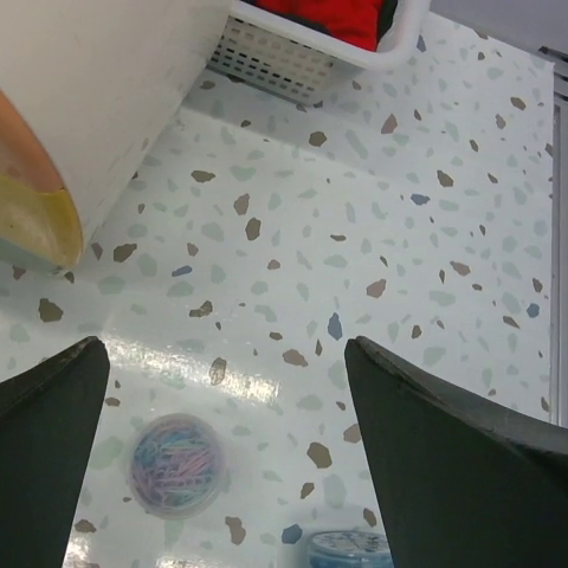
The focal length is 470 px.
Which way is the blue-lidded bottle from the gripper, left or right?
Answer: Right.
